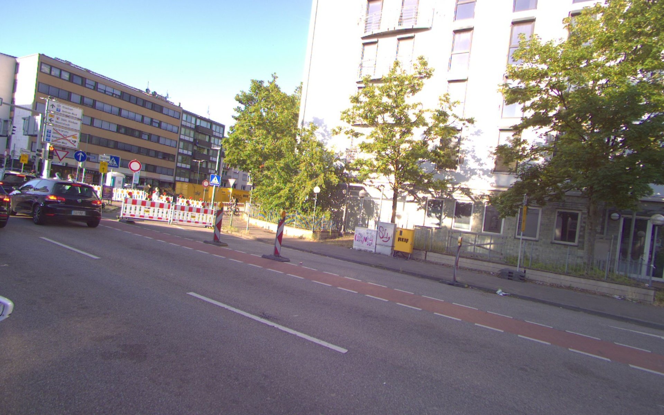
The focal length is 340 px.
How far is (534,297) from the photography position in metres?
9.86

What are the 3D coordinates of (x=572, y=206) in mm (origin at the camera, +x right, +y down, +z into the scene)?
(11580, -490, 16550)

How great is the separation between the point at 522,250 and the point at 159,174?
67.3 meters

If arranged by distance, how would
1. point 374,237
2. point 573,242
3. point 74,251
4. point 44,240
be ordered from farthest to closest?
point 573,242 > point 374,237 > point 44,240 > point 74,251

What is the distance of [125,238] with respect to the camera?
1081 centimetres

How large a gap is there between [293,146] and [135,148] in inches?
2168

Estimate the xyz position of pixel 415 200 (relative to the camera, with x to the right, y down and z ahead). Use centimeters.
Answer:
(486, -92, 2026)

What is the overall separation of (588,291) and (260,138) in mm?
18981

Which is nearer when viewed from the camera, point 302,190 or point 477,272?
point 477,272

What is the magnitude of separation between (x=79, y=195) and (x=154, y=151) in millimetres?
62013

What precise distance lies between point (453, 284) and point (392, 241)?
4691 millimetres

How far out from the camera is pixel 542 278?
40.2 ft

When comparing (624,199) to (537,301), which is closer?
(537,301)

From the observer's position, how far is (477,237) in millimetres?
14939

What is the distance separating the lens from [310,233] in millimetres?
17875

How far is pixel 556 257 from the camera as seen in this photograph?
16749 mm

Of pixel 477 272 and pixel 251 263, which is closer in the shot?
pixel 251 263

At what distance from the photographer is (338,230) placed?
888 inches

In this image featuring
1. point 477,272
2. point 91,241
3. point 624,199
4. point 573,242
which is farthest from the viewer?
point 573,242

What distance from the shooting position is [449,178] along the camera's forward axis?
1940cm

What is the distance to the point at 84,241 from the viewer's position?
9004mm

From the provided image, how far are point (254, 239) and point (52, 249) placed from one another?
895cm

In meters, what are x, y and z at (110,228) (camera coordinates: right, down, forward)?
(-8.33, 0.42, 12.75)
